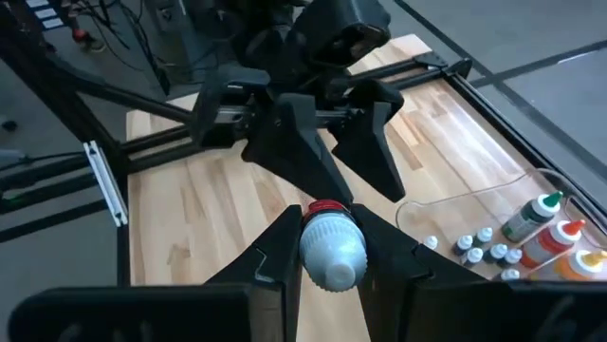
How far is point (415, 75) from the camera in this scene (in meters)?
0.665

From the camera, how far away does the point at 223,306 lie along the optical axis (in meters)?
0.035

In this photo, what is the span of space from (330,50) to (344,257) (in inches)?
6.54

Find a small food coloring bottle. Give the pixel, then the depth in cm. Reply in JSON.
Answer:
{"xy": [331, 249], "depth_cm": 7.2}

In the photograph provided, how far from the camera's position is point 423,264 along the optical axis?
6.7 centimetres

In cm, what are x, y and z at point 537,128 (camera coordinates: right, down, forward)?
(125.5, -21.6, 163.5)

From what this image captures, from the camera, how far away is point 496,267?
0.440 meters

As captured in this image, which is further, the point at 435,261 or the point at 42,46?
the point at 42,46

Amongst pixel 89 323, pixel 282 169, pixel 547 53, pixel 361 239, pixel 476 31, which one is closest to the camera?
pixel 89 323

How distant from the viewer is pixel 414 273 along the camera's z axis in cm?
6.5

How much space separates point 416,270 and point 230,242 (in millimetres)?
465

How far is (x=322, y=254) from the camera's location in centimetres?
7.3

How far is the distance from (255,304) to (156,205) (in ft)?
1.879

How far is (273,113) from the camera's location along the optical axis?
0.181 m

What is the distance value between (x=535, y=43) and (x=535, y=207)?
221.8 cm

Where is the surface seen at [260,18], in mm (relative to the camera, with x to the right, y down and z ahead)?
(-33, -116, 238)

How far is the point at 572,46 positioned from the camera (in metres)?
1.985

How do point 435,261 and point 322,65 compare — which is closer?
point 435,261
